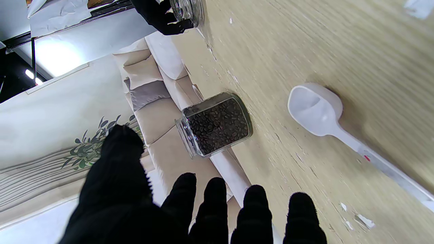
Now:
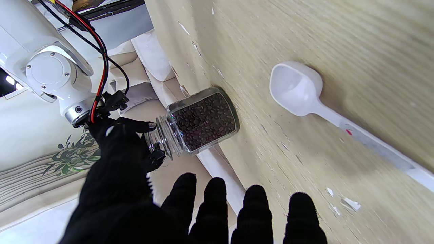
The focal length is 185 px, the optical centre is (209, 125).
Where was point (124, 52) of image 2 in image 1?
[137, 49]
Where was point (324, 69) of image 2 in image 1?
[345, 93]
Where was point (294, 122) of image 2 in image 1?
[310, 137]
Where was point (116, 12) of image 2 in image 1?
[129, 7]
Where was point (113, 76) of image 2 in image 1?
[127, 74]
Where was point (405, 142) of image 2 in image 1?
[424, 174]
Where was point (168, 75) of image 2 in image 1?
[180, 73]
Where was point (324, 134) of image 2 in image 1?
[341, 152]
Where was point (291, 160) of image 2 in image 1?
[304, 171]
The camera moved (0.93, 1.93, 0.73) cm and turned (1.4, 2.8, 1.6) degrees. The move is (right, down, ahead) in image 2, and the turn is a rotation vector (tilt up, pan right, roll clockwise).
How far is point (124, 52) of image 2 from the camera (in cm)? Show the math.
In image 1: (137, 49)
Lens distortion: small
With the camera's turn undone = (137, 49) rotated by (-1.4, -2.8, -1.6) degrees = (125, 55)
Parallax in y = 55 − 52 = 3 px, too small to triangulate
Depth by eye ≈ 107.3 cm
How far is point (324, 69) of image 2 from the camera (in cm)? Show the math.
In image 1: (345, 93)
Lens distortion: small
With the camera's turn undone = (345, 93) rotated by (-1.4, -2.8, -1.6) degrees = (330, 95)
Parallax in y = 95 − 69 = 26 px
Pixels from centre = 95 − 125 = -30 px
Depth = (focal length × move down − pixels from centre × move ahead) ÷ parallax = (185 × 1.93 − (-30) × 0.73) ÷ 26 = (357.05 − (-21.9)) ÷ 26 = 378.95 ÷ 26 = 14.6 cm
